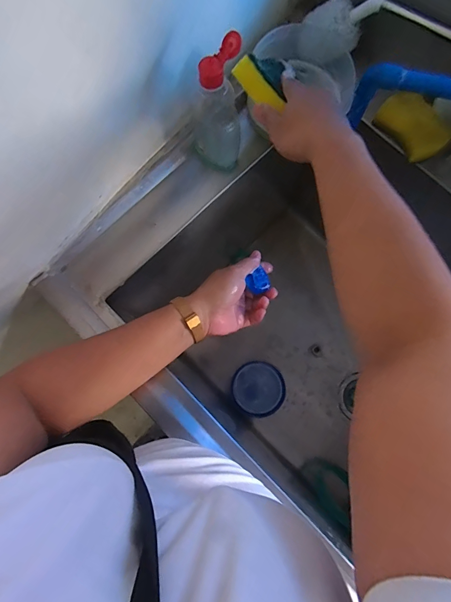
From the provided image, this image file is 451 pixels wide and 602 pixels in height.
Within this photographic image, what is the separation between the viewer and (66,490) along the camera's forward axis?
0.212 metres

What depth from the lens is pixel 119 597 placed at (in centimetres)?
18.5

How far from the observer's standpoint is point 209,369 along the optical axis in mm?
1144

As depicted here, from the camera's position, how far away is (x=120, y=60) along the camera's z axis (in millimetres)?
358

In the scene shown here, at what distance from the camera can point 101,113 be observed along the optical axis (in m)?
0.385

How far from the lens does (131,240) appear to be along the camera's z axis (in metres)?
0.492

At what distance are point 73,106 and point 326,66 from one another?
375 millimetres

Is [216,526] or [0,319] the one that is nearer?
[216,526]

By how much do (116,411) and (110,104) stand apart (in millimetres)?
995

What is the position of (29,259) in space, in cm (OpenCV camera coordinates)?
(-24.5, -5.2, 43.7)

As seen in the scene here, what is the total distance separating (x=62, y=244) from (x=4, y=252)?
84mm

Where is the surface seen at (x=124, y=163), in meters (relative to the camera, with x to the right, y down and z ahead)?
(-0.136, -0.185, 0.472)

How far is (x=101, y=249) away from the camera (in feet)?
1.602

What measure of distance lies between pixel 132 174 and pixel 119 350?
260 mm

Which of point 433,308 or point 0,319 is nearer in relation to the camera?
point 433,308

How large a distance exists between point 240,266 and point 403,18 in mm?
383

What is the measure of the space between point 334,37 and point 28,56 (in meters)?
0.408

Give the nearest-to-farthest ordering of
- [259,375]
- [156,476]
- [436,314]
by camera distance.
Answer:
[436,314]
[156,476]
[259,375]

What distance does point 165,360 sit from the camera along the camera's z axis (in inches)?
16.22

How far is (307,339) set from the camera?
0.828 meters

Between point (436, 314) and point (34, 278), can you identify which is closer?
point (436, 314)

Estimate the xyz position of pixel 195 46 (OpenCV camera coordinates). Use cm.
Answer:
(-3.6, -31.1, 42.8)

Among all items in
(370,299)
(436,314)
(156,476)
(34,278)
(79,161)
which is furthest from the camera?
(34,278)
